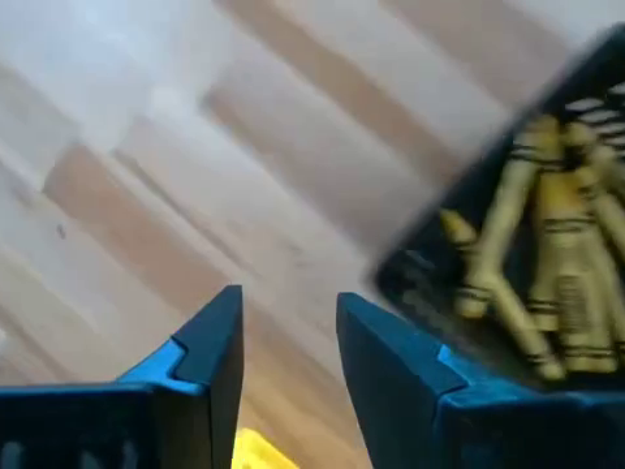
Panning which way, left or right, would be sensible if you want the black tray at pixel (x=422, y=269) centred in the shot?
Right.
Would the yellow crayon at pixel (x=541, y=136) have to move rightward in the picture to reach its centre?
No.
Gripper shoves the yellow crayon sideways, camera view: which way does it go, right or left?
Right.
